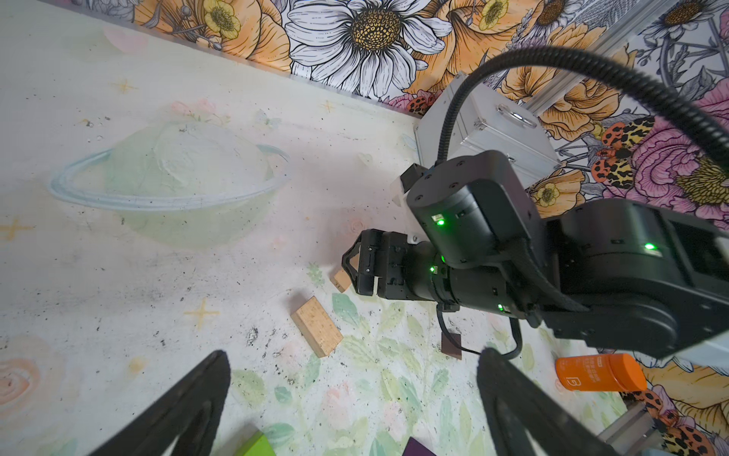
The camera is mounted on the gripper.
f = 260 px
how long the tan block at (312, 320) in real life
Measure in inches. Answer: 2.3
Estimate the distance between the camera and the orange bottle. Measure in inches. Answer: 17.3
What's the range from the camera to the tan block at (312, 320) (inches)? Answer: 11.9
how far the tan block at (312, 320) from the orange bottle at (596, 372)
Measure in inches. Answer: 19.8
